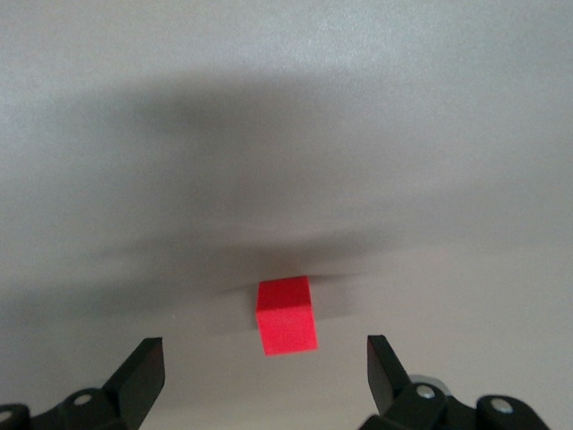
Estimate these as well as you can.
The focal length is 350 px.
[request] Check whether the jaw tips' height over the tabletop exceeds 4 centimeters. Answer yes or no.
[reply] Yes.
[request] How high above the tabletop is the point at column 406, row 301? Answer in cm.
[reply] Approximately 0.0 centimeters.
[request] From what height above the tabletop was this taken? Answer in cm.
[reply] Approximately 20.9 centimeters.
